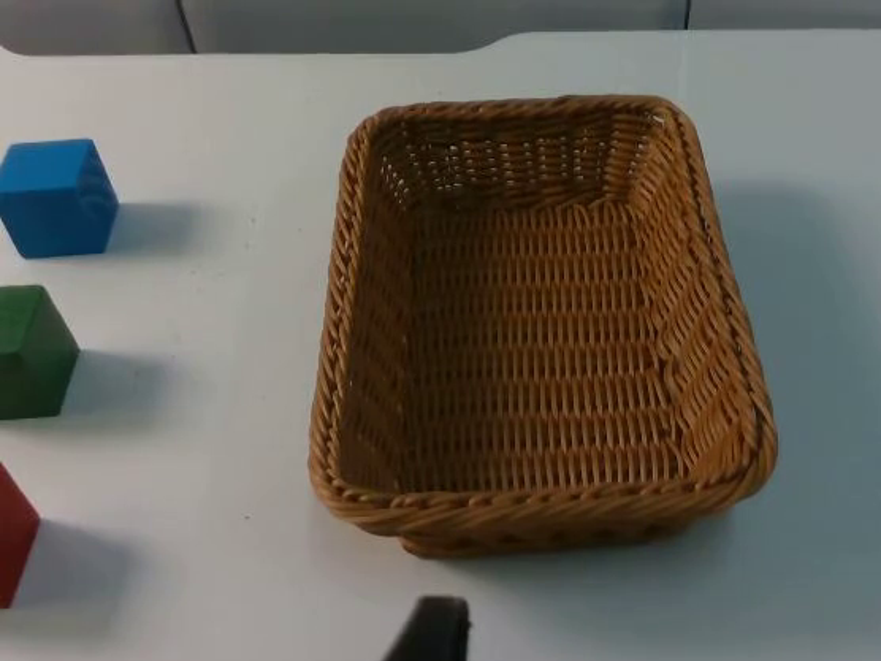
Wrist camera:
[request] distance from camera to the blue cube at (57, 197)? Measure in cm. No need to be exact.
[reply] Estimated at 57 cm.
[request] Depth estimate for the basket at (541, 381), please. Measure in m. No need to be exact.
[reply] That's 0.52 m.
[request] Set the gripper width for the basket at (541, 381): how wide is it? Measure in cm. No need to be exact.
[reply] Somewhere near 20 cm.
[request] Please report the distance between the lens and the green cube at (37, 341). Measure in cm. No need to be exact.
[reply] The green cube at (37, 341) sits about 50 cm away.
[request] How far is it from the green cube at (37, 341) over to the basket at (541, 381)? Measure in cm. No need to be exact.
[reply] roughly 26 cm
